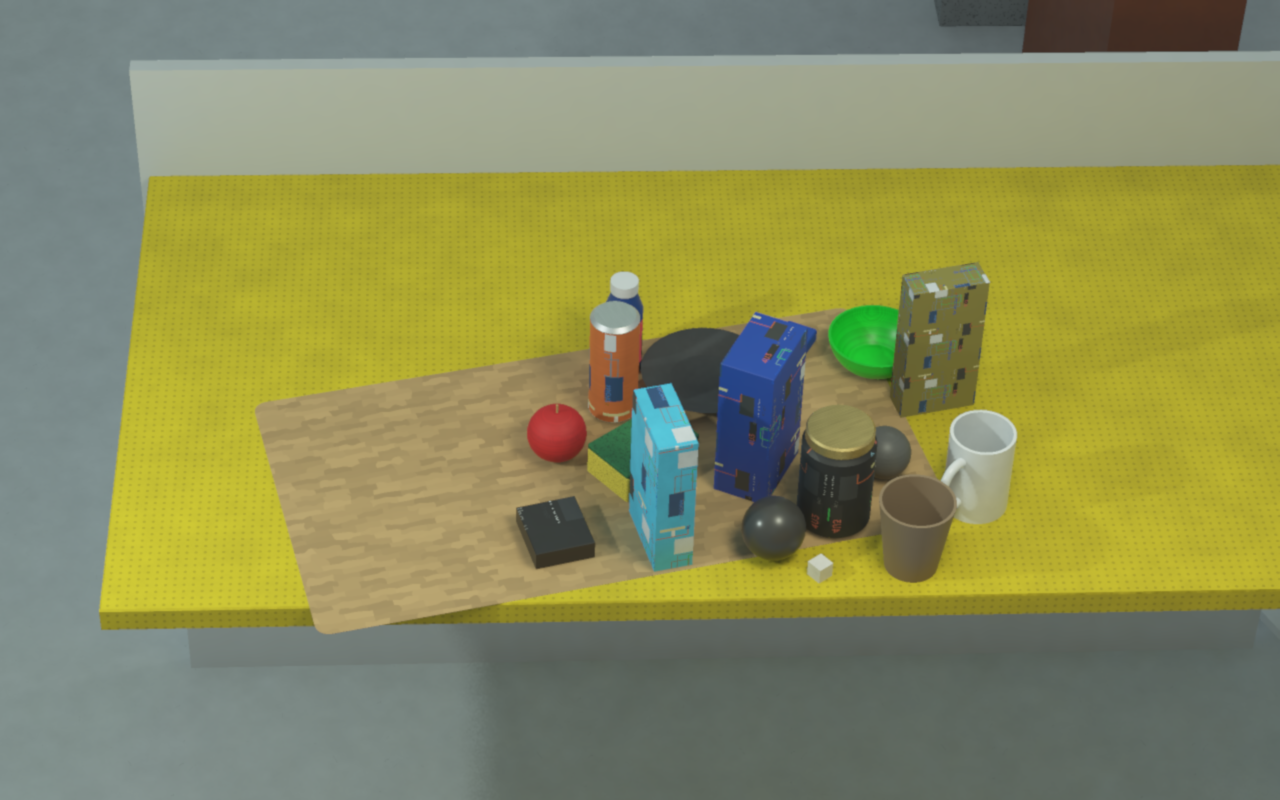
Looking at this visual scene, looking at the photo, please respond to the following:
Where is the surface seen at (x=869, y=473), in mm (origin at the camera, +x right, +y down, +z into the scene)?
(235, 75, 3169)

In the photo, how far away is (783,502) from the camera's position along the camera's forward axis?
316.0cm

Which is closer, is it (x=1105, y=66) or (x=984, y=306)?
(x=984, y=306)

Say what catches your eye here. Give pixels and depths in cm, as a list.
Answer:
- cup (915, 525): 319.3 cm
- jar (837, 471): 314.6 cm

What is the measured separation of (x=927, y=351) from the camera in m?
3.304

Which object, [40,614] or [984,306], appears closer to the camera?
[984,306]

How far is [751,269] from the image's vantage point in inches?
139.60

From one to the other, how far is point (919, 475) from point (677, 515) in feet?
0.831

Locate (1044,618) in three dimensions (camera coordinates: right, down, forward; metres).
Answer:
(0.553, 0.299, 4.223)

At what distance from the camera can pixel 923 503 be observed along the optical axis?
317.6 cm

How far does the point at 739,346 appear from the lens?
3.171 m

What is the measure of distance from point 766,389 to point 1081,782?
3.835ft

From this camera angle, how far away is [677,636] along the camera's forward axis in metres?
4.211

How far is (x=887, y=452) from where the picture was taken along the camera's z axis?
3247mm

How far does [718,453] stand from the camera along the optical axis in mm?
3231

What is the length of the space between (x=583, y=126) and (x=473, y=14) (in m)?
1.804

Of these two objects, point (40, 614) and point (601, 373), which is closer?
point (601, 373)

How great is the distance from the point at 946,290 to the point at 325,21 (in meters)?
2.343
